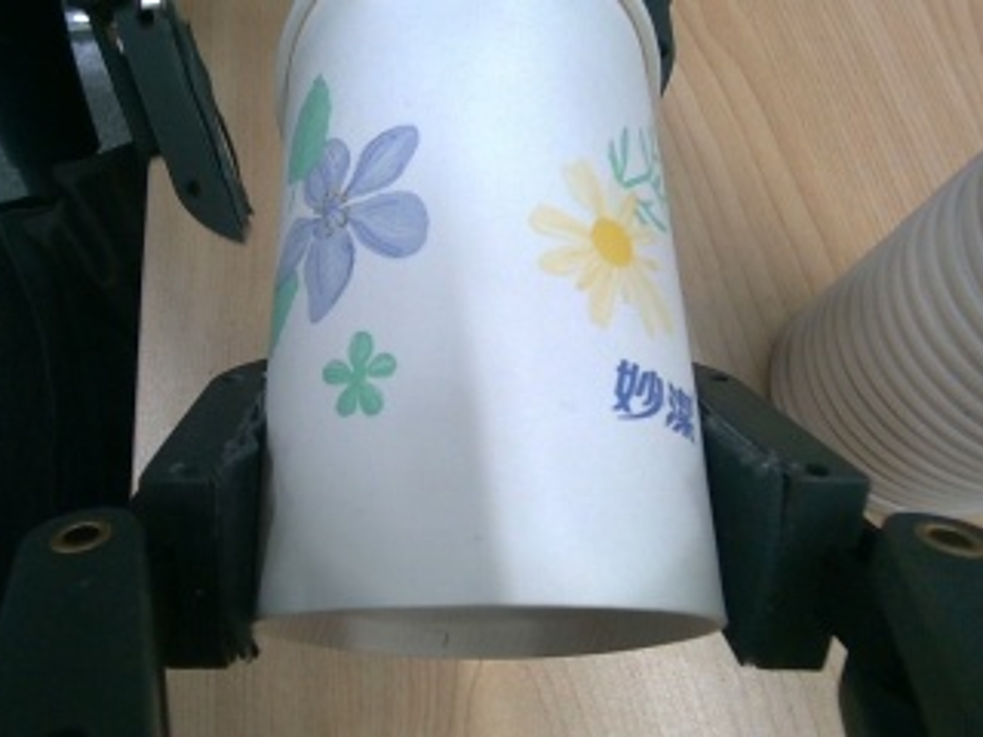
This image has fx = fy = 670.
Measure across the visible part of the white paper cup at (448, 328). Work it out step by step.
Real size ≈ 4.8 cm
Edge pixels: (274, 328), (683, 328)
Size in pixels = 683 - 274 = 409 px
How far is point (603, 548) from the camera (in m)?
0.06
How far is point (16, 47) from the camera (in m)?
0.40
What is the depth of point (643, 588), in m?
0.06
